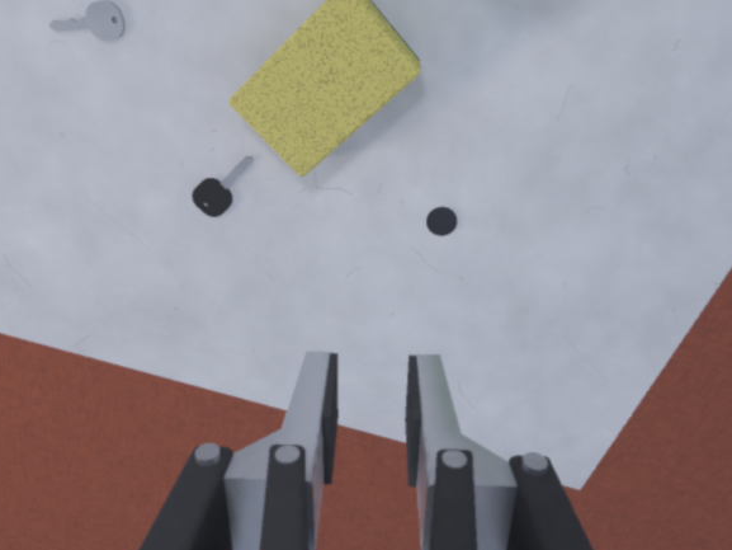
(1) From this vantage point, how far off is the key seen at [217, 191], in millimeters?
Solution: 428 millimeters.
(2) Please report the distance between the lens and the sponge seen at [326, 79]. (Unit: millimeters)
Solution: About 356 millimeters.
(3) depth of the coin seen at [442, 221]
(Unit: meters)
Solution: It's about 0.428 meters away.
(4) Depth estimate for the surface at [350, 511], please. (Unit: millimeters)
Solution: Maybe 1937 millimeters.
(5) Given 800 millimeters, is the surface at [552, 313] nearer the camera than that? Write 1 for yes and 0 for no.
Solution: 1
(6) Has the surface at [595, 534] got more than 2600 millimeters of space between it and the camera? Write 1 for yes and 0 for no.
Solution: 0
